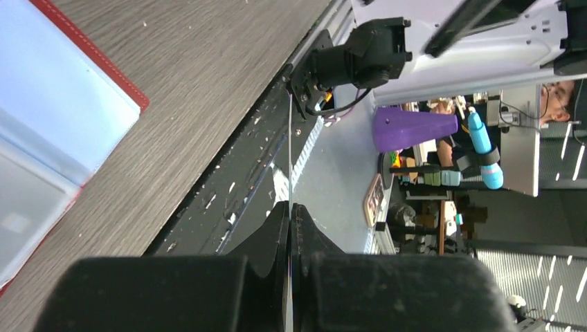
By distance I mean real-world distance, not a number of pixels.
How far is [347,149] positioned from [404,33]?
0.916 feet

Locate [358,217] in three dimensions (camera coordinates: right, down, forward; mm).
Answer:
(149, 116, 680)

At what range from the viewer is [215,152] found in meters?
0.307

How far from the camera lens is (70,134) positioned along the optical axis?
187 mm

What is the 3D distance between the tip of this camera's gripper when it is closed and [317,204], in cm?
35.6

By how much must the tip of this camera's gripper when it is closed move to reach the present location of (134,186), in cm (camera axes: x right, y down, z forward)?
(-12.0, -0.3, 8.1)

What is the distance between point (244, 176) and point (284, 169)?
0.085 meters

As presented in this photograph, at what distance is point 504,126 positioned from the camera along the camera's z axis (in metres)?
0.901

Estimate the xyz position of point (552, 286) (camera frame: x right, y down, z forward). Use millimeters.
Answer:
(2557, 1180, 2926)

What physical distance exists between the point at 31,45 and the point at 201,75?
0.139 metres

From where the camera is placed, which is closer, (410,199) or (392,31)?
(392,31)

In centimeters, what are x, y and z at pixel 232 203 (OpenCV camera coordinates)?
(-6.6, 3.9, 32.5)

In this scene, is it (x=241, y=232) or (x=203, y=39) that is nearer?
(x=203, y=39)

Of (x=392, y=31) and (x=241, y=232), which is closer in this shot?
(x=241, y=232)

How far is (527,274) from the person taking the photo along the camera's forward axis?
3073 mm

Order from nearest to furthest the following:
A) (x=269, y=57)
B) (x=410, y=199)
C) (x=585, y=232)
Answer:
(x=269, y=57) < (x=585, y=232) < (x=410, y=199)

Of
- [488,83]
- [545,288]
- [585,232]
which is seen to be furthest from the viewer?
[585,232]

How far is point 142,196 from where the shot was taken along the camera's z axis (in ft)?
0.773

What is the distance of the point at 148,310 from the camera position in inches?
1.18

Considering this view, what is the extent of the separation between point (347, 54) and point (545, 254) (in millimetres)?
3875

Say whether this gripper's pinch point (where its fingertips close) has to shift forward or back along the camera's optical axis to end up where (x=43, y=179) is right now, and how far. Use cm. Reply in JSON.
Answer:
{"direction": "forward", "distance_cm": 2.4}

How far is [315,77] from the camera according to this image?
1.590ft

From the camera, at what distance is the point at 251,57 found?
36.7 centimetres

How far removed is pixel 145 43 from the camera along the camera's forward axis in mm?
244

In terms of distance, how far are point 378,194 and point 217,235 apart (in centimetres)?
58.2

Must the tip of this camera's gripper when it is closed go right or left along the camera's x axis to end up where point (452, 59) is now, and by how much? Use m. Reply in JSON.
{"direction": "right", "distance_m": 0.222}

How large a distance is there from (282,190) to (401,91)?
55.1 cm
